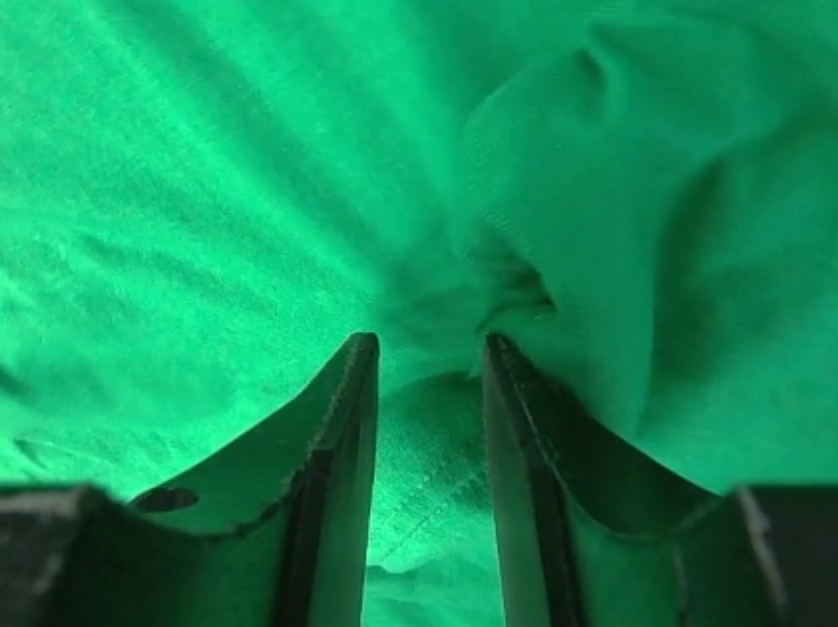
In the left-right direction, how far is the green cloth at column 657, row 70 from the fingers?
39 mm right, roughly.
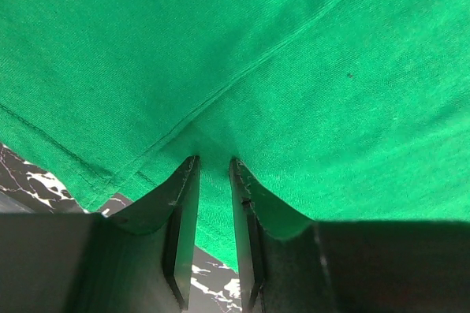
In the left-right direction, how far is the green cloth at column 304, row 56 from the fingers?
35 mm right, roughly.
